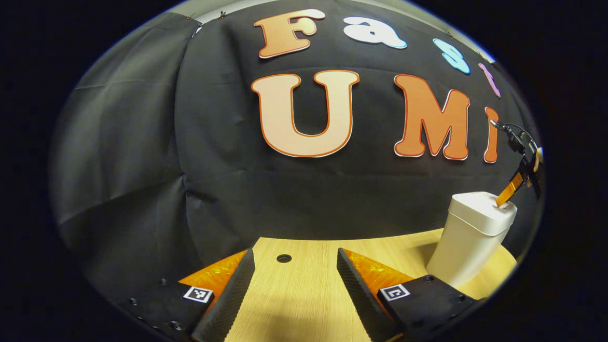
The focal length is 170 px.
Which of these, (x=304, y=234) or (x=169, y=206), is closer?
(x=169, y=206)

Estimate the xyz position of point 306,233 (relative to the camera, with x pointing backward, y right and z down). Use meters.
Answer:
(-0.620, 0.011, 0.282)

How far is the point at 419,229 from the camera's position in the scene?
0.57m

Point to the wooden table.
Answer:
(305,312)

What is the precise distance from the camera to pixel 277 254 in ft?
1.90

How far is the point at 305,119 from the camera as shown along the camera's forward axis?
465 mm

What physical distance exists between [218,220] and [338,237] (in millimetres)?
472

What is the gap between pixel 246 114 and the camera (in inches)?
19.11

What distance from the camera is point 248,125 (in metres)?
0.50

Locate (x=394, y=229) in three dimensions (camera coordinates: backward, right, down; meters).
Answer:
(-0.576, 0.379, 0.265)

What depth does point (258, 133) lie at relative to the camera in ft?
1.64

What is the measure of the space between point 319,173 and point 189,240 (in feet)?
1.67

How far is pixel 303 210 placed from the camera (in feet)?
1.90

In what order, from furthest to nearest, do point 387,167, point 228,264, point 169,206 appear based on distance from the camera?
point 387,167
point 169,206
point 228,264

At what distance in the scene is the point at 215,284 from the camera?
2.83 inches

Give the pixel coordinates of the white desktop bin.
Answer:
(469, 245)

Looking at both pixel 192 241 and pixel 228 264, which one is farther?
pixel 192 241

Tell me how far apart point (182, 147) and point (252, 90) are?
0.29 metres

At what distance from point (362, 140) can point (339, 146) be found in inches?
2.99
